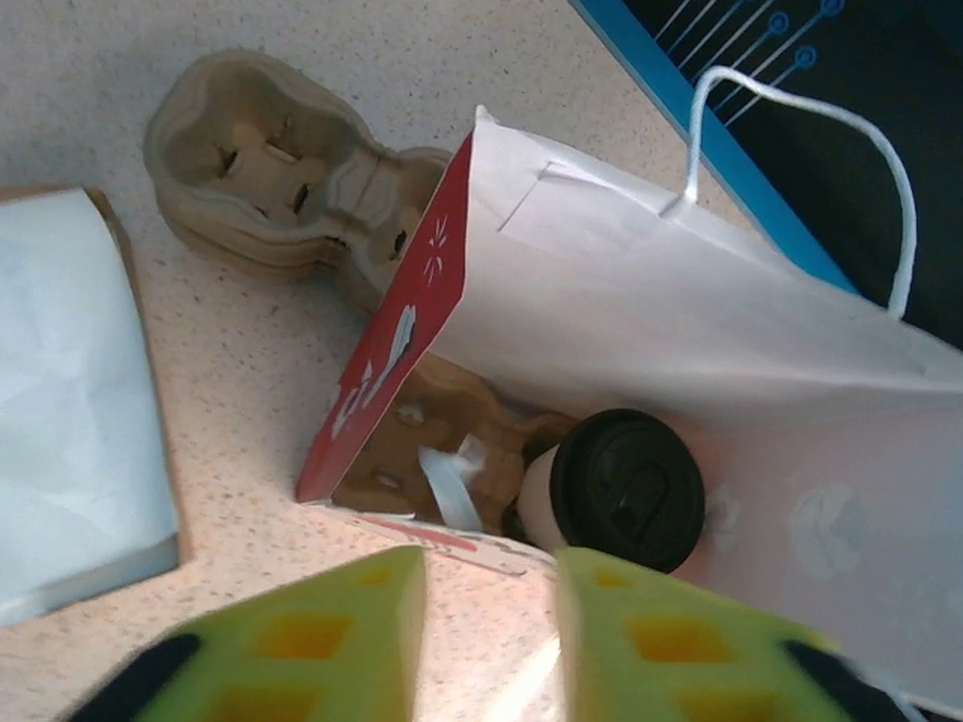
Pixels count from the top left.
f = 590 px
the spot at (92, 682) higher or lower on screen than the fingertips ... Lower.
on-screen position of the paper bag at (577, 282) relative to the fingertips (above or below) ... Above.
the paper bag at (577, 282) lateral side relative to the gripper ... Right.
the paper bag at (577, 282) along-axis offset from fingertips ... 14.1 cm.
